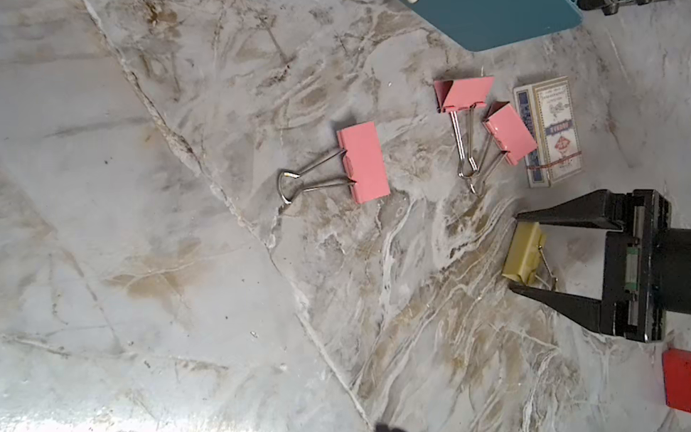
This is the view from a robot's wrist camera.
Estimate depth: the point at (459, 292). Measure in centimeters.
42.1 cm

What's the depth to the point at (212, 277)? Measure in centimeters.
28.3 cm

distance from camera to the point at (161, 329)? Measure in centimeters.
26.4 cm

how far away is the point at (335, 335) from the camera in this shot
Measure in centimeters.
34.2 cm

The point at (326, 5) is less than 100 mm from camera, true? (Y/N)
N

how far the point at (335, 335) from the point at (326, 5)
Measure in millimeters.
217 mm

